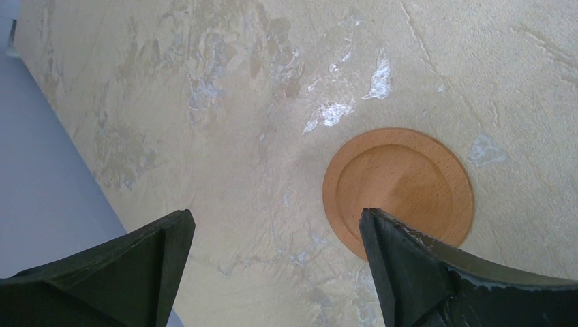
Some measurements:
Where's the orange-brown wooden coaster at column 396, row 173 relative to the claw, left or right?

Right.

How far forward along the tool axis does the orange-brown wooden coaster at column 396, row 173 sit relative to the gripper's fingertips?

Approximately 3.6 centimeters.

